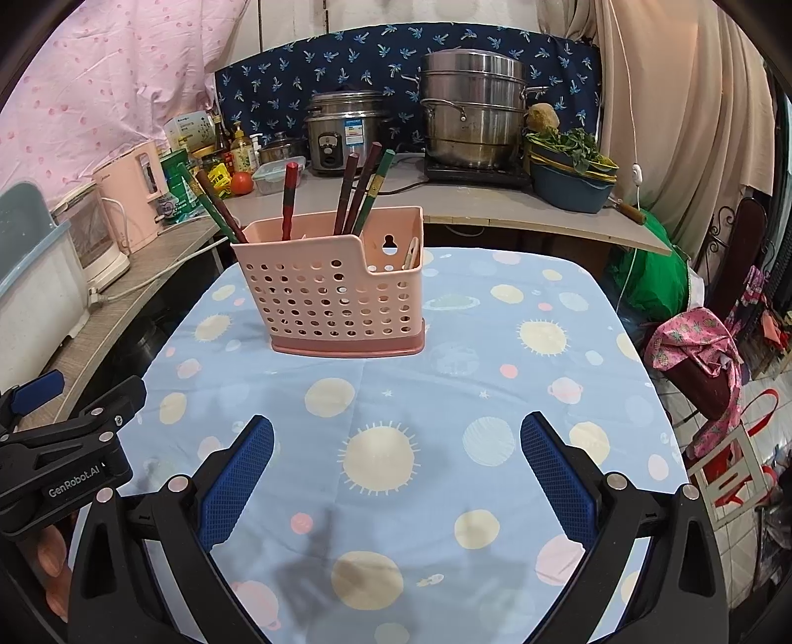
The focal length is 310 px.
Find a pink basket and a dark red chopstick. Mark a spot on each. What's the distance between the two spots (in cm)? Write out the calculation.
Pink basket: at (328, 296), depth ≈ 28.8 cm
Dark red chopstick: at (292, 171), depth ≈ 18.5 cm
Offset across the image ≈ 7.9 cm
Depth offset = 28.8 - 18.5 = 10.3 cm
Distance = sqrt(offset across the image^2 + depth offset^2) = sqrt(7.9^2 + 10.3^2) = 13.0 cm
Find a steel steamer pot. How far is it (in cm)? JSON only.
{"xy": [474, 92], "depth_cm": 53.6}
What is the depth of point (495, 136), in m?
0.612
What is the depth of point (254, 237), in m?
0.304
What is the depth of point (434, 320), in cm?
37.6
